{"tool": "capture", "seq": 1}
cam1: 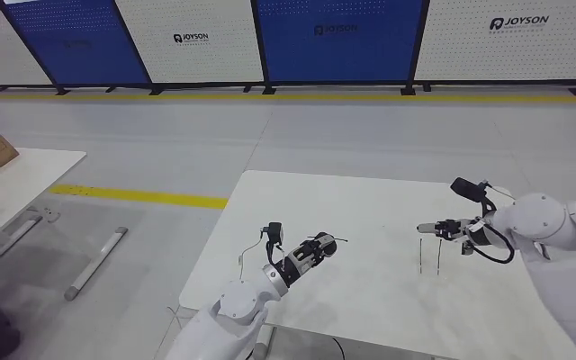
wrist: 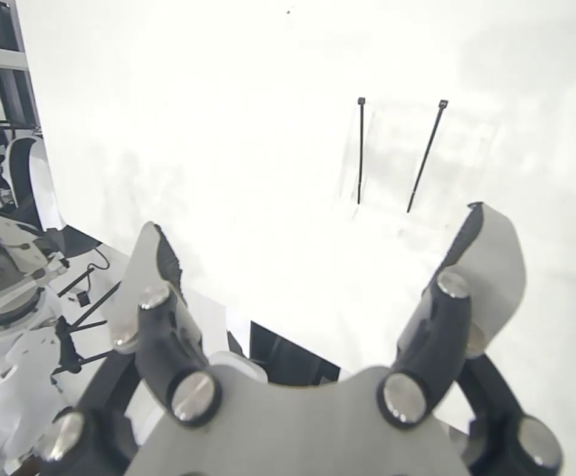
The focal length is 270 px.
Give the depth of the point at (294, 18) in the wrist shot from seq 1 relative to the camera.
The depth is 215 millimetres.
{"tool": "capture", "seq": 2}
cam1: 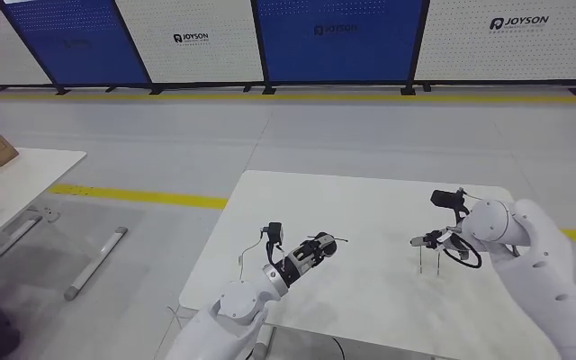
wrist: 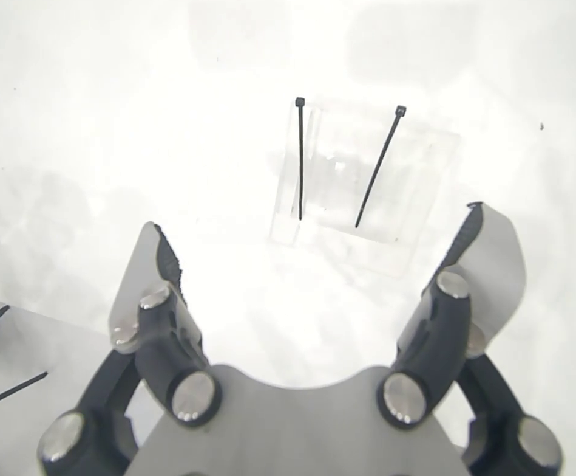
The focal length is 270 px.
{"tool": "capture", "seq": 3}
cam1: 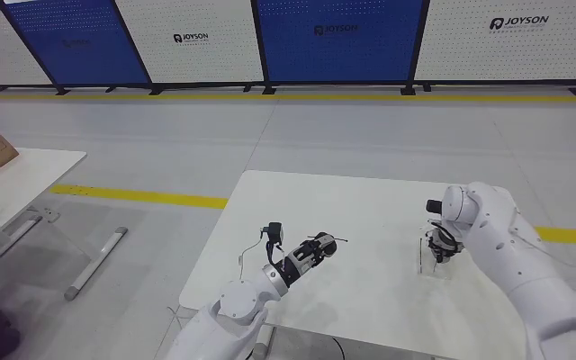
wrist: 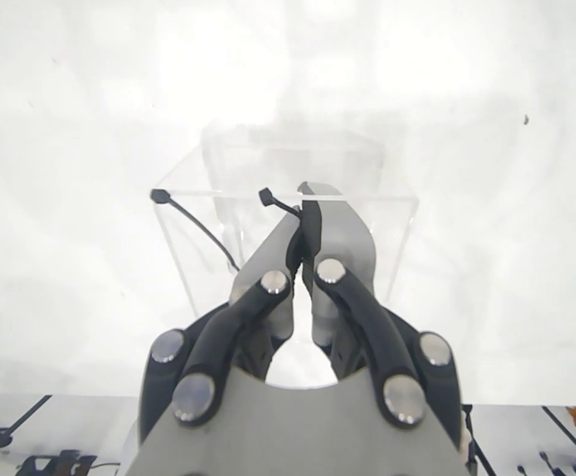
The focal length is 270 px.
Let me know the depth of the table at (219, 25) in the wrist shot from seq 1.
It's roughly 258 millimetres from the lens.
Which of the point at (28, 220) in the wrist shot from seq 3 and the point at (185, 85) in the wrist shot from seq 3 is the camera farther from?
The farther one is the point at (28, 220) in the wrist shot from seq 3.
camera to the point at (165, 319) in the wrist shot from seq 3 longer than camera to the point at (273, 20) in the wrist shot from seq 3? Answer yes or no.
Yes.
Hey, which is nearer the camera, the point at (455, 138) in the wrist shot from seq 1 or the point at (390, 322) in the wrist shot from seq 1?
The point at (455, 138) in the wrist shot from seq 1 is closer to the camera.
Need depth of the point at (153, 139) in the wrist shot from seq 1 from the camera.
Roughly 386 millimetres from the viewpoint.
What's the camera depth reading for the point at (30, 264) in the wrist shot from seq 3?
199 millimetres from the camera.
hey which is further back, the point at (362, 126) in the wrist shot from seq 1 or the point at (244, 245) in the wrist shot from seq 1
That's the point at (244, 245) in the wrist shot from seq 1.
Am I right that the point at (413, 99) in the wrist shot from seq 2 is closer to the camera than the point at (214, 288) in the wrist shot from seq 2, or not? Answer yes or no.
Yes.
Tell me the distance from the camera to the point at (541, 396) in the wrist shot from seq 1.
About 216 millimetres from the camera.
